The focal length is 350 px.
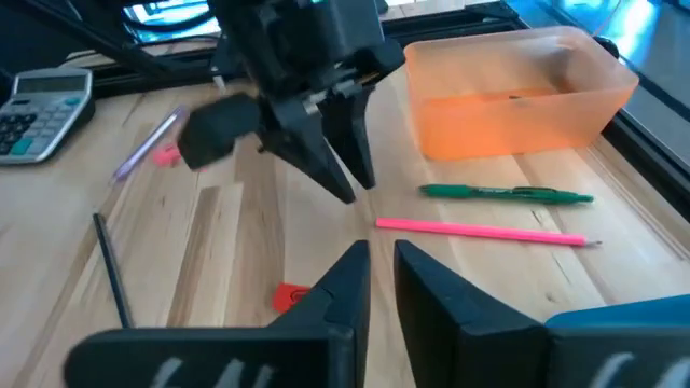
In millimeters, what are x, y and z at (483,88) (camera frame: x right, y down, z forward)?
(151, -121, 396)

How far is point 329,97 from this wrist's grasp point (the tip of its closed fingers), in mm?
160

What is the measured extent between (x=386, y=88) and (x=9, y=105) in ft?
1.60

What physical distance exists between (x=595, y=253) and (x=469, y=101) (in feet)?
0.68

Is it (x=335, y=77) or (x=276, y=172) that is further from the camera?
(x=276, y=172)

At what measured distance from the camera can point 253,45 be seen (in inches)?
7.86

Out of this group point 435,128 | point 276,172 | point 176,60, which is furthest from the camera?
point 176,60

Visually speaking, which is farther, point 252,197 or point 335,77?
point 252,197

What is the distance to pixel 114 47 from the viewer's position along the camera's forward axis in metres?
0.46

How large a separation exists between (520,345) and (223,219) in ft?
1.01

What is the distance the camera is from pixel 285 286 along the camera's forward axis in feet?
0.85

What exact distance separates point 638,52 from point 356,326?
2.76 meters

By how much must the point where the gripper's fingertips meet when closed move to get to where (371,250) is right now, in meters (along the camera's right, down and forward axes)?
(0.006, 0.025, 0.170)

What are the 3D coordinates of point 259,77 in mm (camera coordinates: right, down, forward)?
(-55, -71, 209)

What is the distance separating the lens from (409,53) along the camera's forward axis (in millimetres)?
363

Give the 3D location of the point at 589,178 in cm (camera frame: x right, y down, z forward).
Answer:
(20.9, -1.5, 30.5)

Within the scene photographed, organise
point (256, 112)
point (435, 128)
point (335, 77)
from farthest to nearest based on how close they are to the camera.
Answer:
1. point (435, 128)
2. point (335, 77)
3. point (256, 112)

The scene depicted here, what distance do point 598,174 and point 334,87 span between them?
9.74 inches

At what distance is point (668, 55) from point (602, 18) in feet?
1.91

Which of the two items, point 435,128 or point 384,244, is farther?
point 435,128

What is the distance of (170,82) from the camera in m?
0.49

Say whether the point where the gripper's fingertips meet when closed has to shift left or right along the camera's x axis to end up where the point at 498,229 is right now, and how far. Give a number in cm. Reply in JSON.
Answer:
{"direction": "right", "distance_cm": 10.6}

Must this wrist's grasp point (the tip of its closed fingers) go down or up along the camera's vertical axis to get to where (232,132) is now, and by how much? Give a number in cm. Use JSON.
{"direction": "up", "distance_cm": 5.5}

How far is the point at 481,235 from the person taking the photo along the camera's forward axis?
27.5 cm

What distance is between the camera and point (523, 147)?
1.078 ft

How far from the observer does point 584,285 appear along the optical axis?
0.24 m

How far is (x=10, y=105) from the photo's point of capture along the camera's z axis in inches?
17.70
